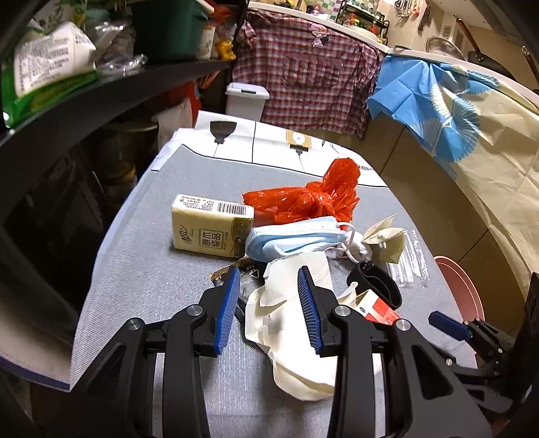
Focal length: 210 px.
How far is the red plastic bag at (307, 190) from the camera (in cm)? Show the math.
Actual span ~ 13.3 cm
Opposite edges: (243, 193), (355, 189)
Apparent span = sqrt((355 - 243)**2 + (193 - 189)**2) = 112 px
Depth = focal length * actual span / apparent span = 210 * 13.3 / 112 = 24.9 cm
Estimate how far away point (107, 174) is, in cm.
29.9
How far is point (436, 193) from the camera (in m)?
0.565
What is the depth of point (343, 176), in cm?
22.6
